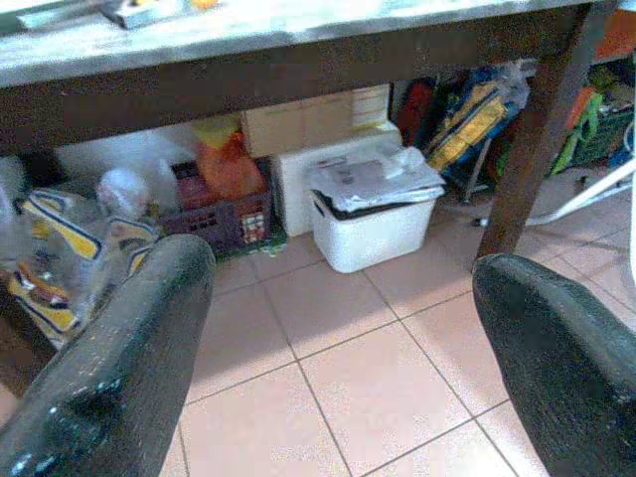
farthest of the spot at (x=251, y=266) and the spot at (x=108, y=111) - The spot at (x=251, y=266)
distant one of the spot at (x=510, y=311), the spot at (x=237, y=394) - The spot at (x=237, y=394)
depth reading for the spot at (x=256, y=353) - 90cm
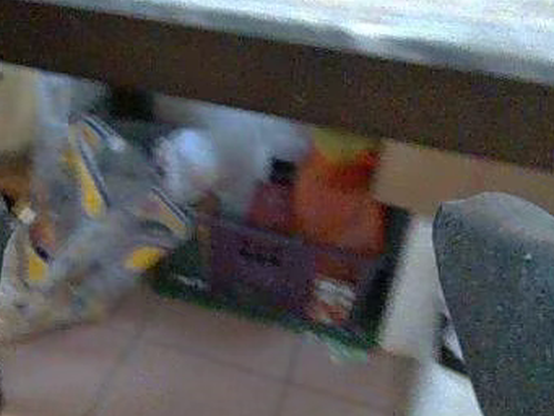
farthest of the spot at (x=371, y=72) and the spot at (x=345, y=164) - The spot at (x=345, y=164)
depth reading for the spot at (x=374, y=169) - 104cm
